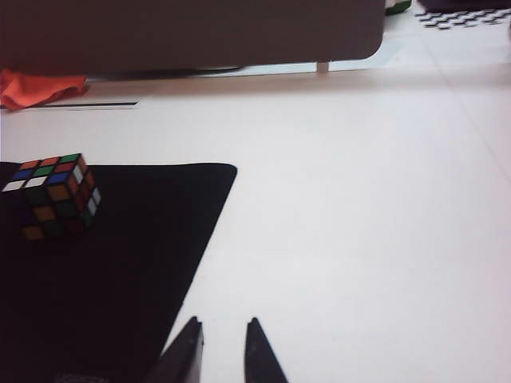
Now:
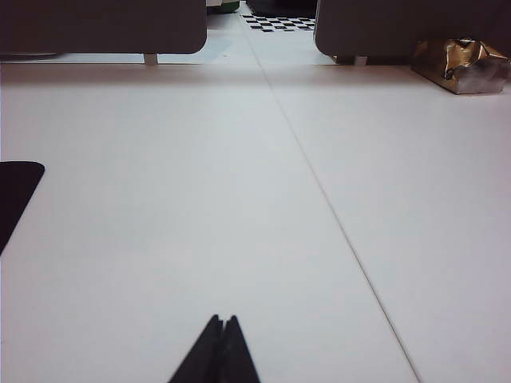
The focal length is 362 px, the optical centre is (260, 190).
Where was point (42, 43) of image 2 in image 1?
[230, 58]
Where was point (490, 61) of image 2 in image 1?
out of view
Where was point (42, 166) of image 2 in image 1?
[235, 167]
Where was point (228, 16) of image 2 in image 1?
[399, 16]
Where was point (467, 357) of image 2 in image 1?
out of view
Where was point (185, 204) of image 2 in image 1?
[363, 215]
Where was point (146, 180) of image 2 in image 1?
[323, 187]
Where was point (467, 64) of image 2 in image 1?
out of view
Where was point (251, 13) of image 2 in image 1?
[424, 11]
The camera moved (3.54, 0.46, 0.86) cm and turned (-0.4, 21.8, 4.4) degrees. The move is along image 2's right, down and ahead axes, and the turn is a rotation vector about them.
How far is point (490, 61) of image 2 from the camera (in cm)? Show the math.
Match in image 1: out of view, so can't triangulate
Depth by eye ≈ 61.6 cm
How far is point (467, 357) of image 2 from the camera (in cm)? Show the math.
Match in image 1: out of view, so can't triangulate
Depth by eye ≈ 22.9 cm
